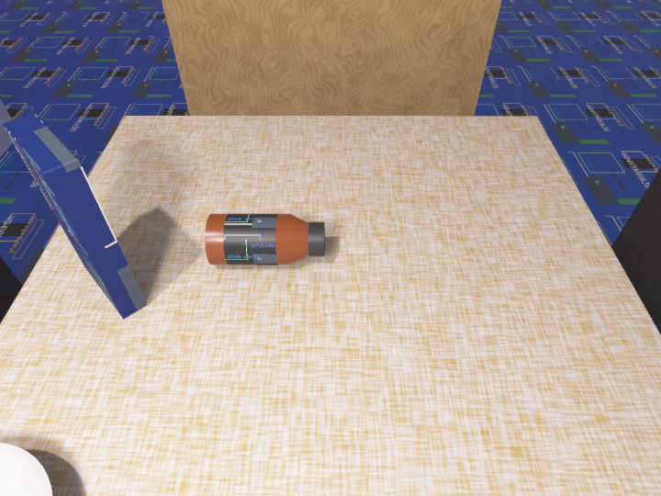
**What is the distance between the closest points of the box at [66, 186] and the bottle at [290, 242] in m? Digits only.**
0.057

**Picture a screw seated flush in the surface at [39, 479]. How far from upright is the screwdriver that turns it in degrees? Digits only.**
55

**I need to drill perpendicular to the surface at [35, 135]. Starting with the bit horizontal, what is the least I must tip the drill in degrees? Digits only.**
90

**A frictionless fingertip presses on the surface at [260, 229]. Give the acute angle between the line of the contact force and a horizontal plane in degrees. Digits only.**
68

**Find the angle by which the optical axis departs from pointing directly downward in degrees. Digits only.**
44

